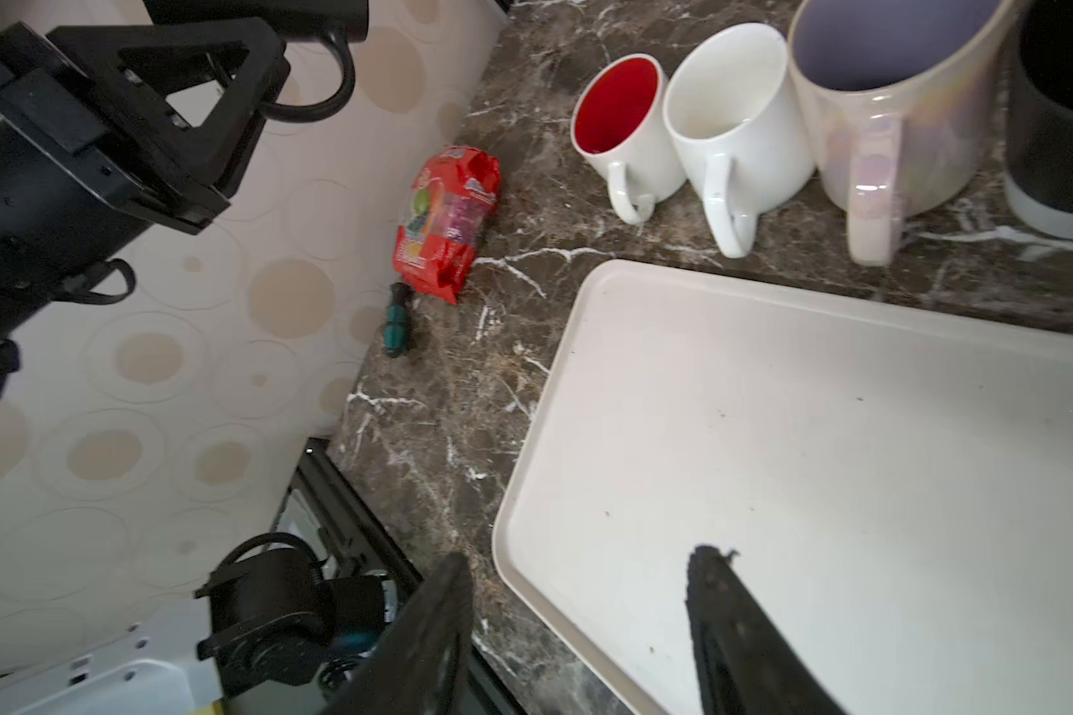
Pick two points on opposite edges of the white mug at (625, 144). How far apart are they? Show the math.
True span ≈ 12.5 cm
Endpoints: (610, 64), (640, 222)
Apparent span = √((640 - 610)² + (222 - 64)²) = 161 px
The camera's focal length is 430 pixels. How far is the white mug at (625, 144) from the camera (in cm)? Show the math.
Distance from the camera = focal length · true span / apparent span = 430 · 12.5 / 161 = 33.4 cm
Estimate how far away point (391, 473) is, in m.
0.51
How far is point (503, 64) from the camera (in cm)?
63.6
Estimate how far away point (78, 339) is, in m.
0.46
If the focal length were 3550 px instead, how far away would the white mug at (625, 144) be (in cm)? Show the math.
Distance from the camera = focal length · true span / apparent span = 3550 · 12.5 / 161 = 275.6 cm
